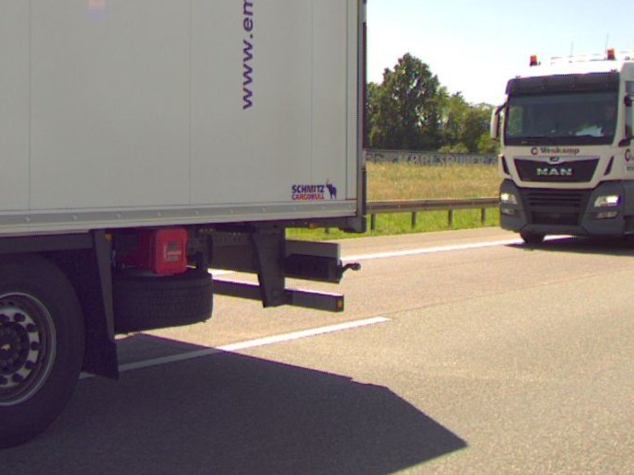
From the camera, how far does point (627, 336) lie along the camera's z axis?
9.19m

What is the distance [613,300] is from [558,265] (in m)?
4.07

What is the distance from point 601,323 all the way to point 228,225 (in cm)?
492

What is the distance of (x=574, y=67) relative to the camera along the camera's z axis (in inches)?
789

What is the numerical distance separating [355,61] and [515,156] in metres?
14.1

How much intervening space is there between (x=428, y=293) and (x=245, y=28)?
6.27 m

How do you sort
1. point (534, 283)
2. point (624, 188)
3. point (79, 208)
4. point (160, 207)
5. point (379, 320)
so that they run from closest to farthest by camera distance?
point (79, 208) → point (160, 207) → point (379, 320) → point (534, 283) → point (624, 188)

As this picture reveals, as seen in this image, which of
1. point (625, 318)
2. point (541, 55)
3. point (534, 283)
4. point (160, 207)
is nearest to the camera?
point (160, 207)

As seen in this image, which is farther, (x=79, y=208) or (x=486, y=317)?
(x=486, y=317)

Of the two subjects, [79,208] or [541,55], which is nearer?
[79,208]

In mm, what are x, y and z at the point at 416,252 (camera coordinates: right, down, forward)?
(1690, 241, 17457)

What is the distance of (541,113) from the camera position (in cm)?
2171

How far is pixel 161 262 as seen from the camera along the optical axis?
5.83 m

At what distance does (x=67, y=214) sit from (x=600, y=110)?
18.5m

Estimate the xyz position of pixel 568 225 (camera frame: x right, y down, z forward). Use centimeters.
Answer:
(477, -28, 1990)

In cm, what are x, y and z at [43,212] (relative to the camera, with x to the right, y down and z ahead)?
(-143, -12, 468)

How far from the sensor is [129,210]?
5.15 m

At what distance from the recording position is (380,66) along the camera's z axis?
713 centimetres

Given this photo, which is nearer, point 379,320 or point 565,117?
point 379,320

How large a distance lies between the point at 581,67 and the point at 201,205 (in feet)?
51.6

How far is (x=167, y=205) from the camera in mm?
5424

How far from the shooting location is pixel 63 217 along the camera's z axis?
188 inches

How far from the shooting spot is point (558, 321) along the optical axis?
9.85m
